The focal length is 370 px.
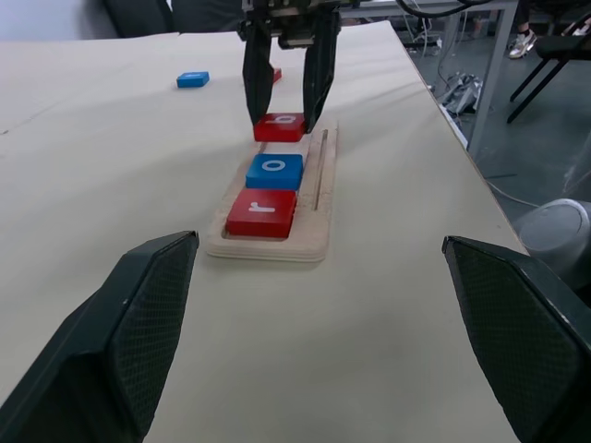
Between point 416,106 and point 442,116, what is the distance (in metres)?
0.03

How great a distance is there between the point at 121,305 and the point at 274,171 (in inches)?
5.83

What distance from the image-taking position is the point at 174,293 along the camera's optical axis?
8.3cm

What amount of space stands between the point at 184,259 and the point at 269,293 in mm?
60

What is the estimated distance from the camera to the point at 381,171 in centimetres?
21.8

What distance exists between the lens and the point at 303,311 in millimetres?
136

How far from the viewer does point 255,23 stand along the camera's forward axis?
9.16 inches

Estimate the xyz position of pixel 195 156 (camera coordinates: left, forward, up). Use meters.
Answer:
(0.067, 0.245, 0.046)

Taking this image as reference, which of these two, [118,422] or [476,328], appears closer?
[118,422]

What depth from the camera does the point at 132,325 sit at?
0.204ft

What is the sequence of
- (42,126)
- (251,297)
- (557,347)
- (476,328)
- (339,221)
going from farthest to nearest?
1. (42,126)
2. (339,221)
3. (251,297)
4. (476,328)
5. (557,347)

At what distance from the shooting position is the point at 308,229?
0.17 m

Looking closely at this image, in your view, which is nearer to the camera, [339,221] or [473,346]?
[473,346]

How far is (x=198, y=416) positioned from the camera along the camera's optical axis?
9.3 centimetres

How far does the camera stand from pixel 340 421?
9.8 cm

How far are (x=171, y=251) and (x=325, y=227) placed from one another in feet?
0.31

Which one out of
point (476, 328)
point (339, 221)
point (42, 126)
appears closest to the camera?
point (476, 328)

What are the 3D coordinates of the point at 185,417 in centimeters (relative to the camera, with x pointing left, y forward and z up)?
(2.8, 9.2, -4.9)

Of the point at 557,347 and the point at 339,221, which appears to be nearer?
the point at 557,347

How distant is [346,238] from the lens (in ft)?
0.56

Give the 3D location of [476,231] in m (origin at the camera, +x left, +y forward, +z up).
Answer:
(-0.085, 0.169, -0.003)

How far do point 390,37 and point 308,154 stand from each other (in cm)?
41.0

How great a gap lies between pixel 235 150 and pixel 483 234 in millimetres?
158
